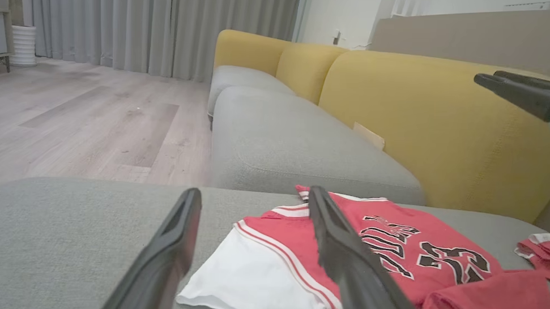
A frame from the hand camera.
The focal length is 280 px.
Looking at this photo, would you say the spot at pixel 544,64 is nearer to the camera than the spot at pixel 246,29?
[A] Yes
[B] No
[A]

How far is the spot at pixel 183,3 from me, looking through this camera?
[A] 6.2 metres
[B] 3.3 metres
[B]

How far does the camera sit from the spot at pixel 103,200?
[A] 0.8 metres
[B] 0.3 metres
[B]

